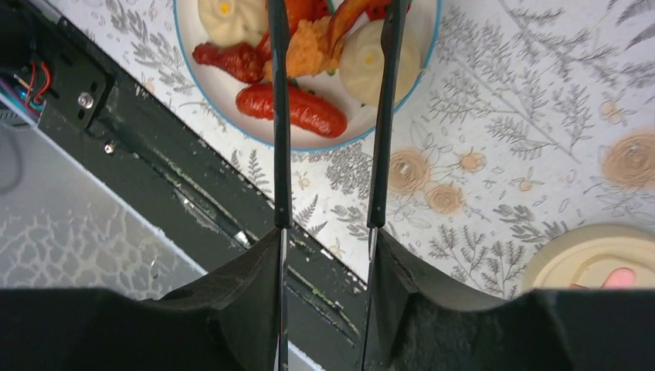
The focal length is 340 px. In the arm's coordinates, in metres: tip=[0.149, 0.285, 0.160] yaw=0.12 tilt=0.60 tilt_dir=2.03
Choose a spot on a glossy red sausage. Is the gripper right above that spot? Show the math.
Glossy red sausage: at (317, 116)
Spot straight below the gripper: (369, 156)
Error right in the picture ≈ -0.037 m
Error up in the picture ≈ 0.038 m
Picture right, in the arm's axes = (cos(yaw), sin(yaw)) = (cos(0.12), sin(0.12)) = (0.993, 0.120)
Picture up, in the arm's axes = (-sin(yaw), cos(yaw)) = (-0.120, 0.993)
Move = error right × picture right + error up × picture up = -0.037 × (0.993, 0.120) + 0.038 × (-0.120, 0.993) = (-0.041, 0.033) m
New position = tip + move = (0.149, 0.285) + (-0.041, 0.033) = (0.108, 0.318) m
Distance to move = √((-0.041)² + 0.033²) = 0.053 m
Lined up (within 0.02 m)? 0.053 ≥ 0.02, so no
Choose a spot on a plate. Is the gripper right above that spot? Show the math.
Plate: at (219, 85)
Spot straight below the gripper: (369, 156)
Error right in the picture ≈ -0.125 m
Error up in the picture ≈ 0.060 m
Picture right, in the arm's axes = (cos(yaw), sin(yaw)) = (cos(0.12), sin(0.12)) = (0.993, 0.120)
Picture up, in the arm's axes = (-sin(yaw), cos(yaw)) = (-0.120, 0.993)
Move = error right × picture right + error up × picture up = -0.125 × (0.993, 0.120) + 0.060 × (-0.120, 0.993) = (-0.131, 0.045) m
New position = tip + move = (0.149, 0.285) + (-0.131, 0.045) = (0.018, 0.330) m
Distance to move = √((-0.131)² + 0.045²) = 0.139 m
Lined up (within 0.02 m)? 0.139 ≥ 0.02, so no
